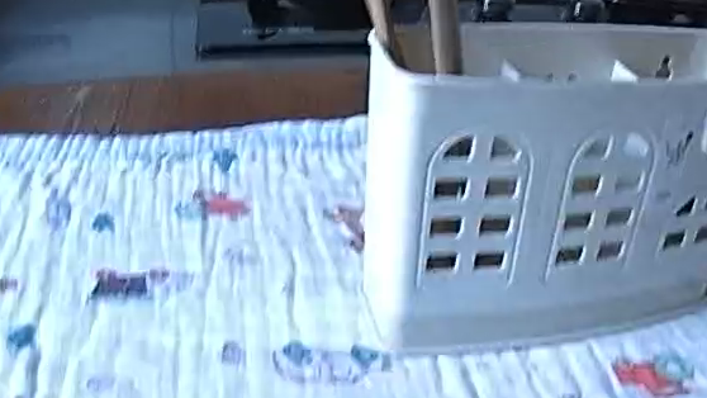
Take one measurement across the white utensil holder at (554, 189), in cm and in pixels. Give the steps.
Actual size ≈ 15.7 cm
Edge pixels: (556, 23), (562, 338)
Apparent size = sqrt((562 - 556)^2 + (338 - 23)^2) = 315 px
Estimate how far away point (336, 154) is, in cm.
52.7
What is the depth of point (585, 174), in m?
0.340
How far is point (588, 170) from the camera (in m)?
0.339
